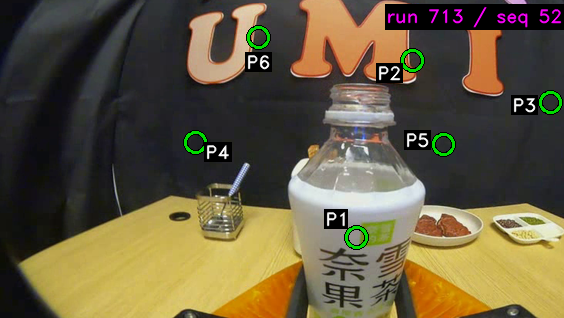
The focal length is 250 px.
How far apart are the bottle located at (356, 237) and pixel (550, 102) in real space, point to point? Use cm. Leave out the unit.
98.6
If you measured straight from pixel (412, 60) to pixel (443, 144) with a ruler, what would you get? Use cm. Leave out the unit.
28.2
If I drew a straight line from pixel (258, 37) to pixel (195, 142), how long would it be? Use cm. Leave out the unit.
40.0
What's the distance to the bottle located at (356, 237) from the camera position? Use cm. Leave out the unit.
8.7
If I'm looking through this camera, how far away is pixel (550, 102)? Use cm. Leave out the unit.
47.0
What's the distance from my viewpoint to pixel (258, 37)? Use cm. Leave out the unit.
65.8
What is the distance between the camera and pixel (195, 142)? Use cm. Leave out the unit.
76.3
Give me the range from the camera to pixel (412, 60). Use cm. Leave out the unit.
56.7
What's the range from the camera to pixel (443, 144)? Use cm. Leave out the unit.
58.2
